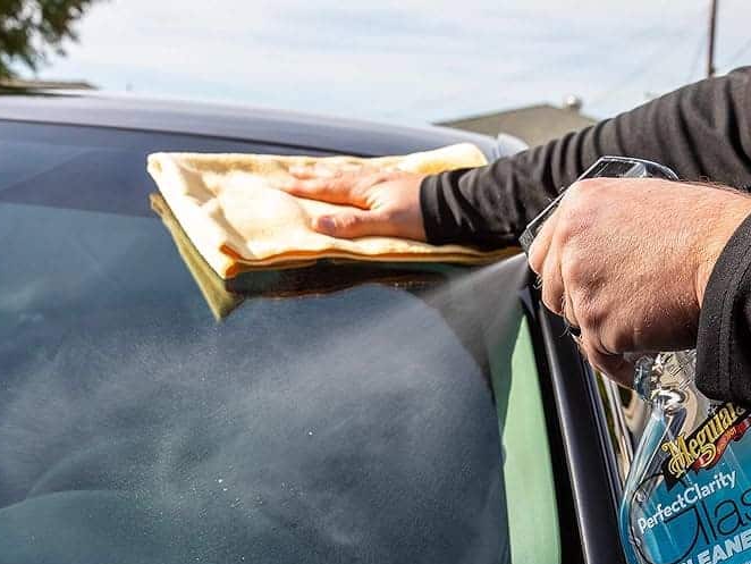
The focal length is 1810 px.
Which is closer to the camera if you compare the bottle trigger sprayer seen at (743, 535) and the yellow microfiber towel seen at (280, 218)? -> The bottle trigger sprayer
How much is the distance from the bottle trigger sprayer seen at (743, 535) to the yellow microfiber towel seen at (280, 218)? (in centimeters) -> 40.5 cm
